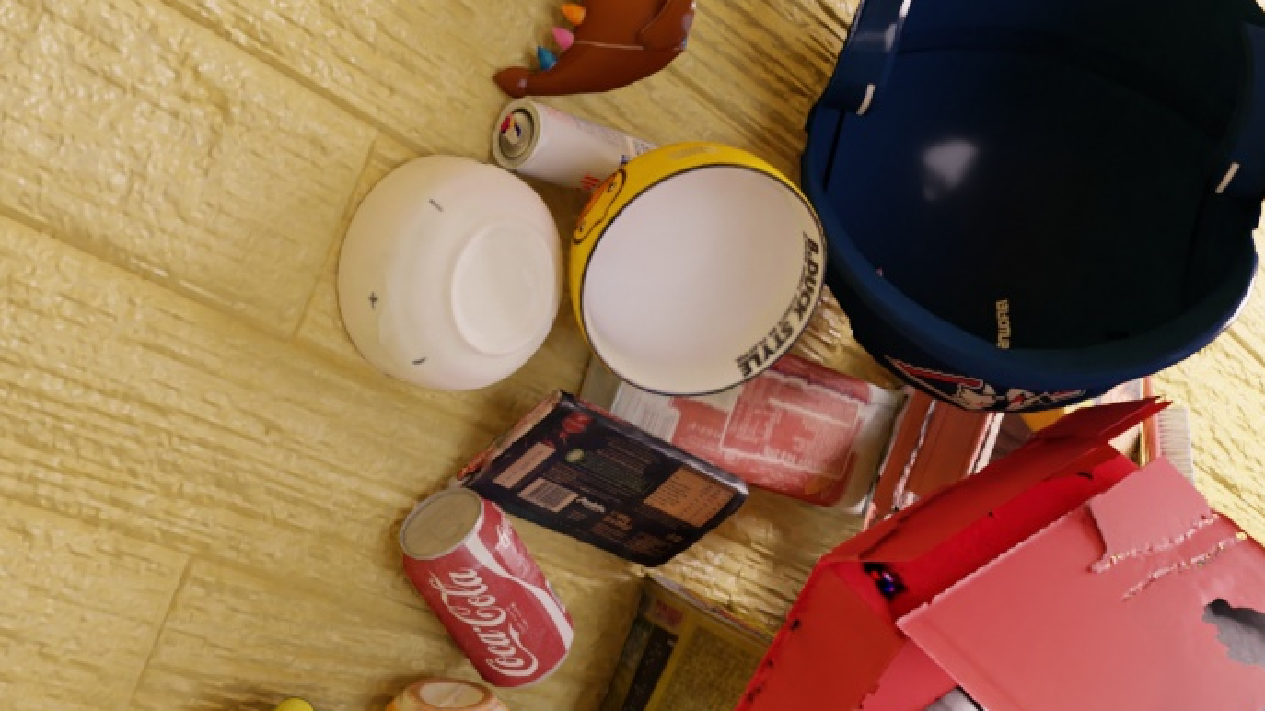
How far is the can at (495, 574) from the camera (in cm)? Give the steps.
Edge pixels: (421, 499), (550, 674)
Physical size ≈ 10.3 cm
Size in pixels = √((550 − 421)² + (674 − 499)²) = 217 px
Focal length ≈ 1690 px
Distance from the camera = focal length × physical size / size in pixels = 1690 × 10.3 / 217 = 80.2 cm
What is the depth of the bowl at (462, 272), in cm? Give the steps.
Edge pixels: (446, 154), (446, 391)
Physical size ≈ 10.5 cm
Size in pixels = 391 − 154 = 237 px
Distance from the camera = focal length × physical size / size in pixels = 1690 × 10.5 / 237 = 74.9 cm
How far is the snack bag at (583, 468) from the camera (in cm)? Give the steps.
Edge pixels: (457, 479), (746, 498)
Physical size ≈ 14.3 cm
Size in pixels = √((746 − 457)² + (498 − 479)²) = 290 px
Distance from the camera = focal length × physical size / size in pixels = 1690 × 14.3 / 290 = 83.3 cm
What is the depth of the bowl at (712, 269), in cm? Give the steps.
Edge pixels: (566, 269), (824, 269)
Physical size ≈ 11.9 cm
Size in pixels = 824 − 566 = 258 px
Distance from the camera = focal length × physical size / size in pixels = 1690 × 11.9 / 258 = 77.9 cm
